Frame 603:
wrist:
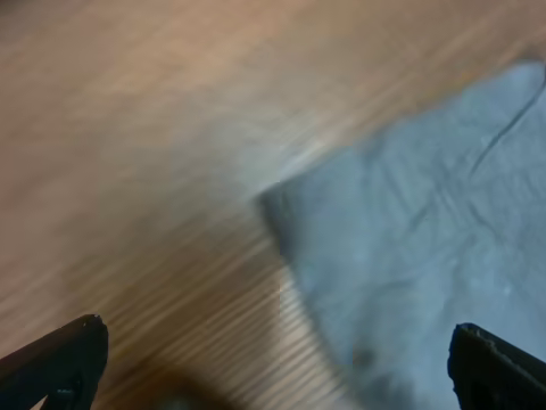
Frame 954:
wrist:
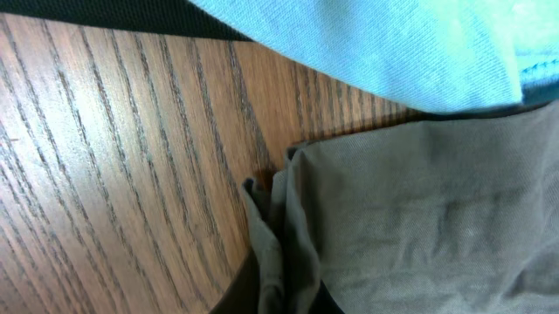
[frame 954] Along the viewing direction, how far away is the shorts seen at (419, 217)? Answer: around 8.8 centimeters
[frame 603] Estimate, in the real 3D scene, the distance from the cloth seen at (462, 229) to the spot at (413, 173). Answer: around 3.6 centimeters
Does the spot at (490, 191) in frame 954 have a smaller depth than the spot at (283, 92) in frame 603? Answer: yes
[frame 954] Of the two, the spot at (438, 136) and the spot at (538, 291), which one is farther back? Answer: the spot at (538, 291)
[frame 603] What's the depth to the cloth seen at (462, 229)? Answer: around 17.9 centimeters
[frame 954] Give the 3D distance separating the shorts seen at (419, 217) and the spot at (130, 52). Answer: around 9.6 centimeters
